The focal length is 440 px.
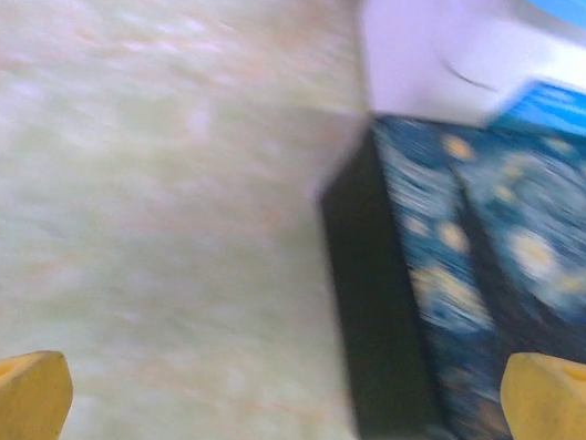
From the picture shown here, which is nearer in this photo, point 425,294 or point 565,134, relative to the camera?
point 425,294

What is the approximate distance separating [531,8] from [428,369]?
0.183m

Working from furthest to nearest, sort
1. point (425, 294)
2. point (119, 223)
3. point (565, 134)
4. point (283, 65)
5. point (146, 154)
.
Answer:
point (283, 65), point (565, 134), point (146, 154), point (119, 223), point (425, 294)

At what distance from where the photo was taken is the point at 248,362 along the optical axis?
0.822ft

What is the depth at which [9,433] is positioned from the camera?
7.4 cm

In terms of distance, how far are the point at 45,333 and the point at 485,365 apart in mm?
217

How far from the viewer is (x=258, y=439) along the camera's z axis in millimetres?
234

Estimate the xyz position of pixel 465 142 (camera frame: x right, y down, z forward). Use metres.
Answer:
(0.106, -0.048, 0.269)

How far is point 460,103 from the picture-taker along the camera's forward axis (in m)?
0.284

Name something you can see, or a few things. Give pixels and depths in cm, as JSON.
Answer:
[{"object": "box", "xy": [446, 300], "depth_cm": 21.0}]

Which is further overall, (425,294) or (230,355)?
(230,355)

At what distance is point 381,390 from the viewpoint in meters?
0.227

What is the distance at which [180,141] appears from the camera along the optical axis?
302mm

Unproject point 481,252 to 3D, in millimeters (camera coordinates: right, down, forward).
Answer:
(99, 17, 232)

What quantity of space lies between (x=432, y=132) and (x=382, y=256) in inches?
3.44

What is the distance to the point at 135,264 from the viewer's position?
0.831 ft

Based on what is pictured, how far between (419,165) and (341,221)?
0.200 ft

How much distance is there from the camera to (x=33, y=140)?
0.872ft
